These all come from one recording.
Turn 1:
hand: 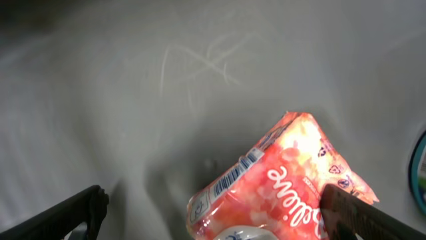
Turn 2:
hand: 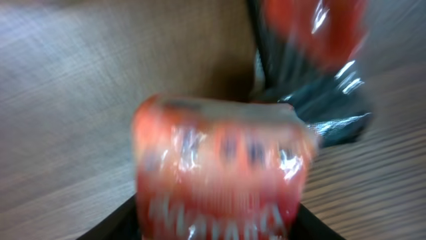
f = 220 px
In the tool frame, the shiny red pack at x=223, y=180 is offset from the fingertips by 0.4 cm to the right, 2.9 cm up and 2.1 cm back.
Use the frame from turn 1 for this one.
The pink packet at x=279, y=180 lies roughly 3.0 cm from the fingertips.
